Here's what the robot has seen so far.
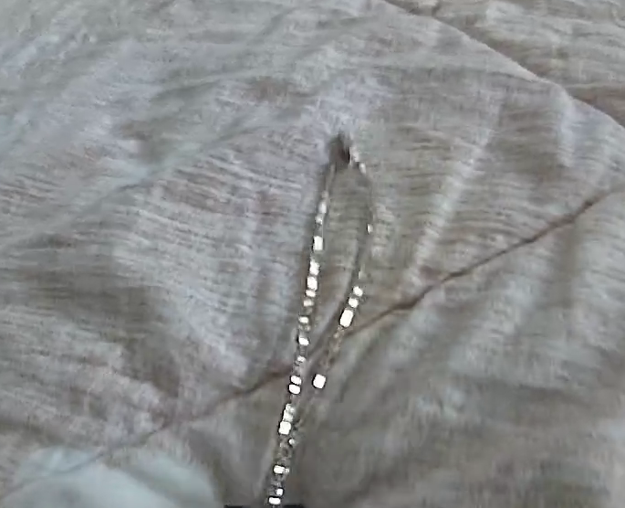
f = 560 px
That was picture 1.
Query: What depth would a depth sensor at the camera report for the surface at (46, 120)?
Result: 26.2 cm
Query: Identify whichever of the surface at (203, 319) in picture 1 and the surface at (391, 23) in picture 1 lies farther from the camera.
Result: the surface at (391, 23) in picture 1
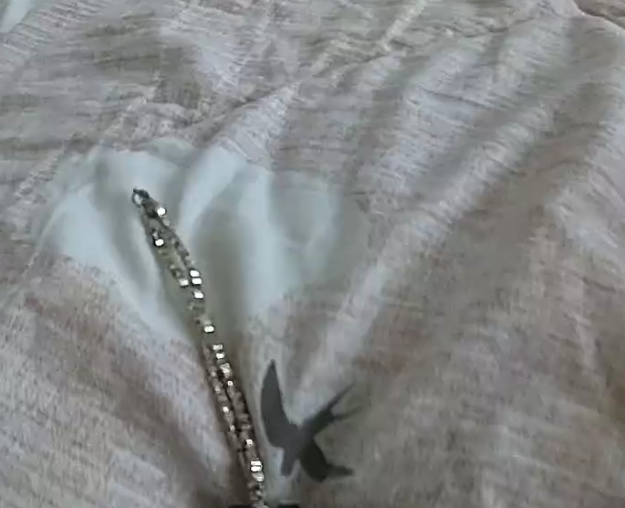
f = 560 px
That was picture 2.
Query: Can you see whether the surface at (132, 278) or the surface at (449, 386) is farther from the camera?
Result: the surface at (132, 278)
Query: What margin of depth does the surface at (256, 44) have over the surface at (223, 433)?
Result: 8.9 cm
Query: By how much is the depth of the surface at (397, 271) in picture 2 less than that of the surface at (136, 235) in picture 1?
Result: 4.5 cm
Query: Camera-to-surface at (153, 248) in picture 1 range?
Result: 16.5 cm
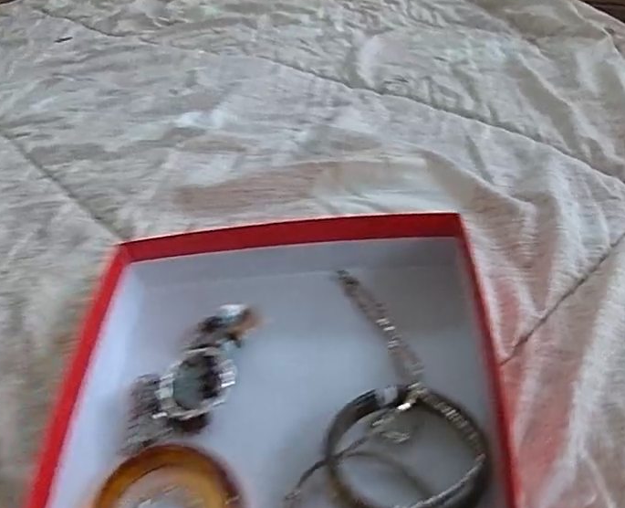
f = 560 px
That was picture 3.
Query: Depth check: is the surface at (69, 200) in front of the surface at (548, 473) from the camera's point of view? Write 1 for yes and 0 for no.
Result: 0
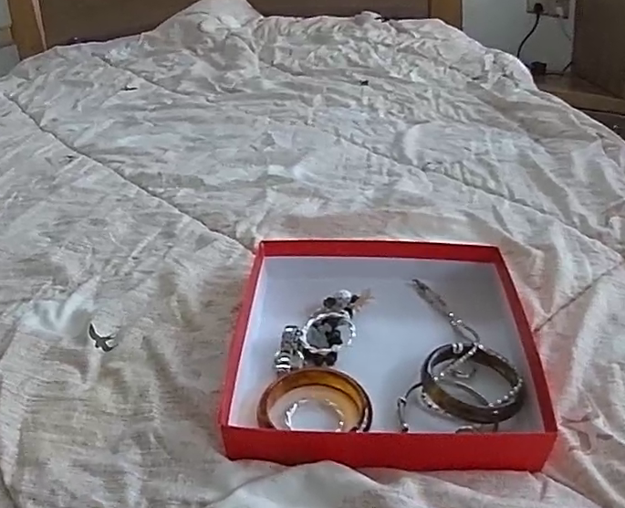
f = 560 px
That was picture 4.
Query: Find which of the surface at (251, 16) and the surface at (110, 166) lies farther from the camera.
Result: the surface at (251, 16)
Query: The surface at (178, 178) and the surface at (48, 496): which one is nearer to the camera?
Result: the surface at (48, 496)
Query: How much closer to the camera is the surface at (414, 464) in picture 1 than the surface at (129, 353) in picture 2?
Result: 2.3 cm
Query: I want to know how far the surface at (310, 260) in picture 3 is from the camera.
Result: 33.3 cm
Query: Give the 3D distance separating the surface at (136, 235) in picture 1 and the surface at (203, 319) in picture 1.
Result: 4.6 cm
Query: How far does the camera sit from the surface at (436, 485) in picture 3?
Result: 22.6 cm
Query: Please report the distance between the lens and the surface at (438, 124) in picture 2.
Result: 15.6 cm
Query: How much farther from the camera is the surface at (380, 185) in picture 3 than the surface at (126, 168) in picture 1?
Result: 19.3 cm
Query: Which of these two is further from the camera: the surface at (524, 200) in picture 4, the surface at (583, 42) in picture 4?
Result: the surface at (583, 42) in picture 4
